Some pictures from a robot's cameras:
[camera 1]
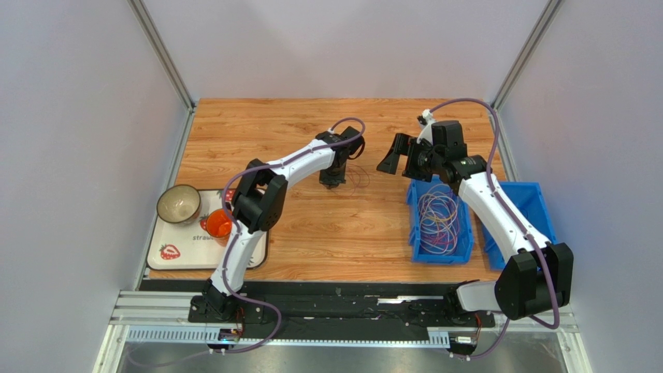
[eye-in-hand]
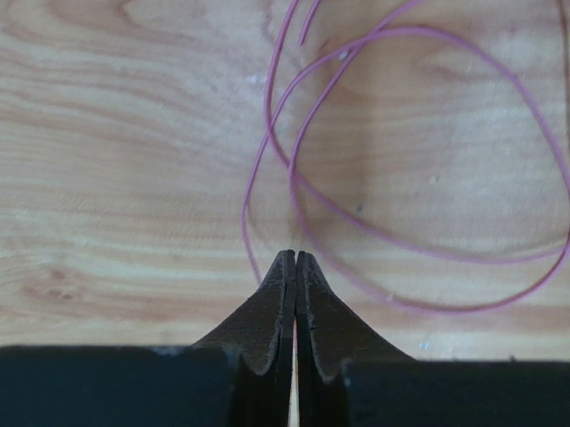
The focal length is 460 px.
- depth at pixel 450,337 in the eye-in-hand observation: 6.6 inches
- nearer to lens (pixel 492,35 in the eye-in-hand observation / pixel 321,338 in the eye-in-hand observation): Pixel 321,338 in the eye-in-hand observation
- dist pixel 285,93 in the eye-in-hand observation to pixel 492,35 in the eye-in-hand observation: 2.2 inches
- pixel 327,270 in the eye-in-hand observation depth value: 6.4 inches
